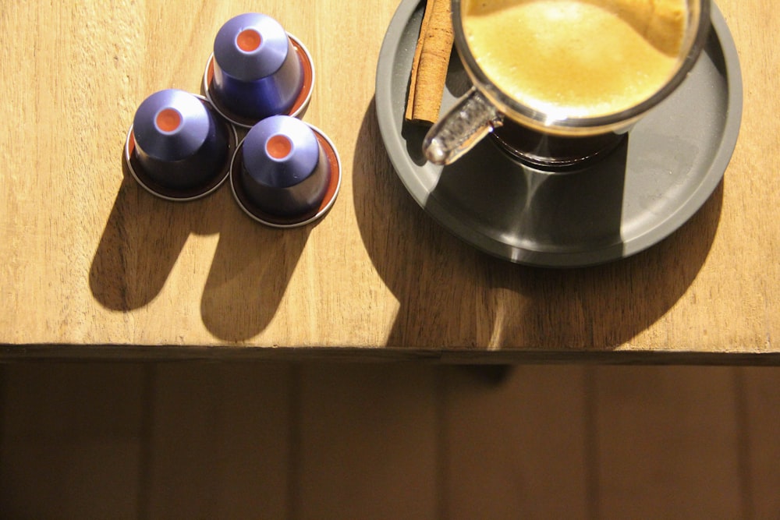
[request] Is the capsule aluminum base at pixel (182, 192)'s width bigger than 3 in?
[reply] No.
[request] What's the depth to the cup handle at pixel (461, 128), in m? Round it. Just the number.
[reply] 0.31
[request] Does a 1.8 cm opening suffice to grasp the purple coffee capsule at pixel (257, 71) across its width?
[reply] No.
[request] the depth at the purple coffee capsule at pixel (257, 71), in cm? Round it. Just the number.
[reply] 34
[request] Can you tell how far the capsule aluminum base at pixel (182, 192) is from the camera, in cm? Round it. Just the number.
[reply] 36
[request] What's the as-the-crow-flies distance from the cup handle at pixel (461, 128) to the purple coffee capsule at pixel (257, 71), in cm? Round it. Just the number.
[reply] 7
